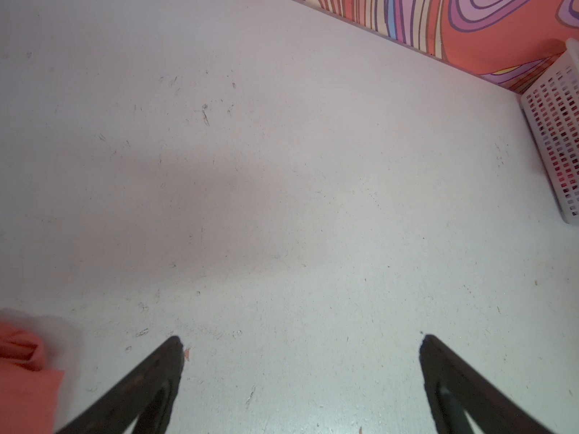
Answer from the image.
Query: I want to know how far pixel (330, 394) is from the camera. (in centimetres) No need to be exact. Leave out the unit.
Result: 21
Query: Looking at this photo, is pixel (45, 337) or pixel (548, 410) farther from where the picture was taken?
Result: pixel (548, 410)
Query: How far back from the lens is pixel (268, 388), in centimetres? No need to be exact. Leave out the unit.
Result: 20
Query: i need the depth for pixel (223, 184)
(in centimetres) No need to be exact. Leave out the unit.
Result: 23
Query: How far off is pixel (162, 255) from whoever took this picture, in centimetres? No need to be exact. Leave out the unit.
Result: 20
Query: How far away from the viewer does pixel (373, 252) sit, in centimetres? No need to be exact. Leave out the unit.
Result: 27
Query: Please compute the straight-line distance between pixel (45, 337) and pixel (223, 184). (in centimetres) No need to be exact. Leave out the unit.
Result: 15
